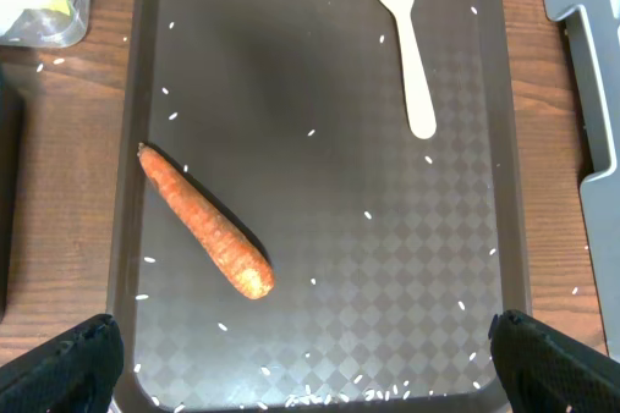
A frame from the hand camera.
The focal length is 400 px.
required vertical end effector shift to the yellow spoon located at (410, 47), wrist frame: 3.7 cm up
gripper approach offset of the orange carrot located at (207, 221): 15.0 cm
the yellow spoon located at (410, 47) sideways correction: 8.8 cm to the right
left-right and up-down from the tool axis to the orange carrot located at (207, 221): 6.1 cm to the left, then 5.6 cm down
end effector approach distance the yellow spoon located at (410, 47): 27.4 cm
